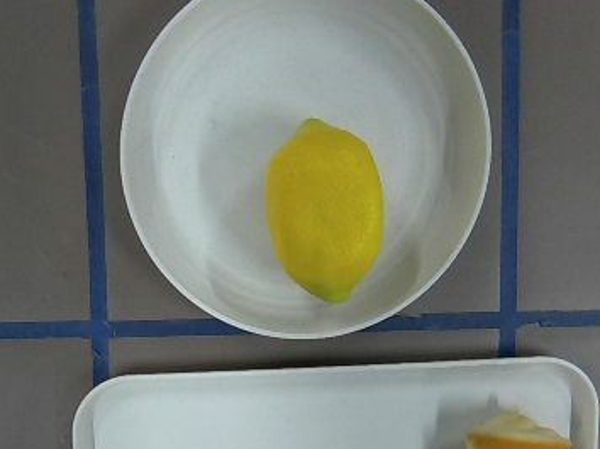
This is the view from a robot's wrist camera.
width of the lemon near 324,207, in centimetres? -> 5.9 centimetres
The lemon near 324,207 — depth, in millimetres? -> 388 millimetres
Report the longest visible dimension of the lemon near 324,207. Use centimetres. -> 9.1 centimetres
